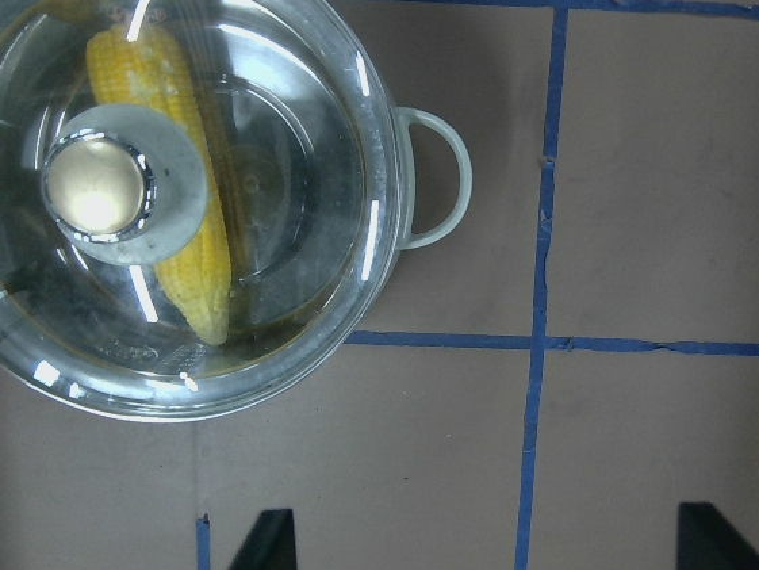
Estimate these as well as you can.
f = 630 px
Question: How far forward along the gripper's pointing direction does the pot near 140,130 sit relative to the gripper's fingertips? Measure in cm.
Answer: 11.0 centimetres or so.

Question: Should the jaws be shifted right to match up with the pot near 140,130? (Y/N)
Answer: N

Question: Find how much the pot near 140,130 is above or below the end effector axis, per the wrist camera. Measure in cm.
Answer: Nudge it 11.6 centimetres up.

